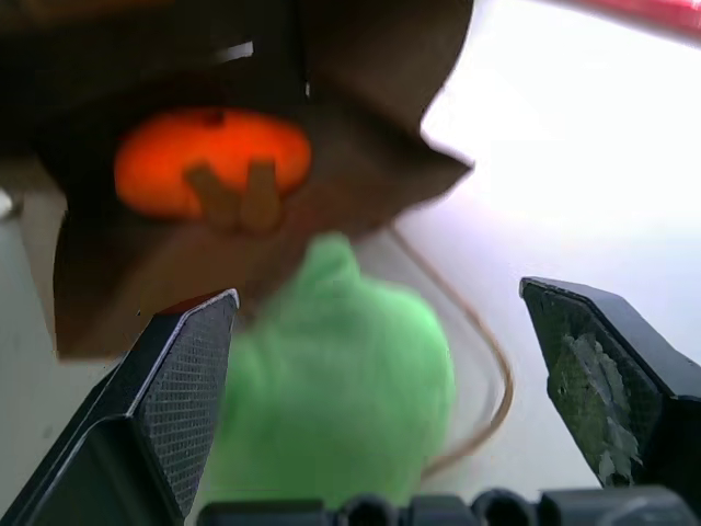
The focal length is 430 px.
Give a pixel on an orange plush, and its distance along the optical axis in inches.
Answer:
column 208, row 164, 8.1 in
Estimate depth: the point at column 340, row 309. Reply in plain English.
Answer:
Somewhere near 5.3 in.
